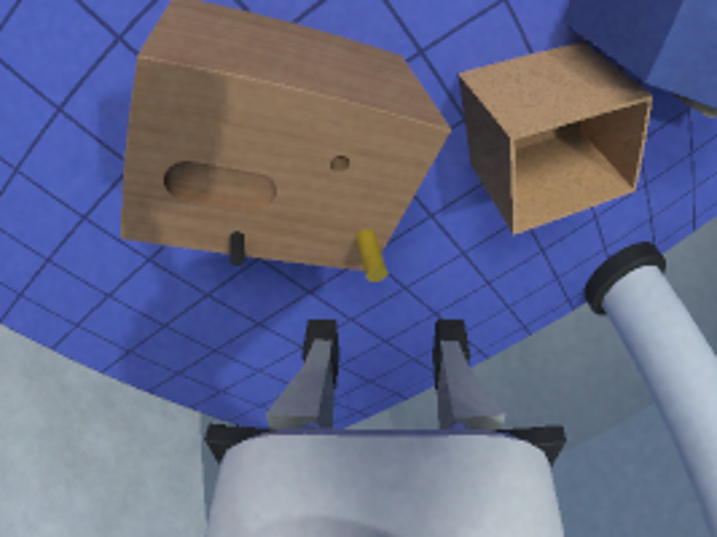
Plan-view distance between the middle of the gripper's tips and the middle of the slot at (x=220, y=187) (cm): 5.7
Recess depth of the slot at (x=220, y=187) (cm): 0.6
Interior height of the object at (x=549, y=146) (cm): 6.0
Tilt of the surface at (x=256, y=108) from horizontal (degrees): 0
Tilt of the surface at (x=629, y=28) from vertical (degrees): 0
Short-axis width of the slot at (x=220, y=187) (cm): 1.8
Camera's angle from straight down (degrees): 50
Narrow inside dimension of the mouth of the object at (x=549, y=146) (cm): 5.9
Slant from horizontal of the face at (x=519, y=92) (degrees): 90
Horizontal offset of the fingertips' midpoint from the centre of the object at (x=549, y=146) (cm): 11.5
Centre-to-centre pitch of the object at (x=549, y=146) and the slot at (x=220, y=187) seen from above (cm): 16.5
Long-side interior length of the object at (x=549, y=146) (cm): 7.4
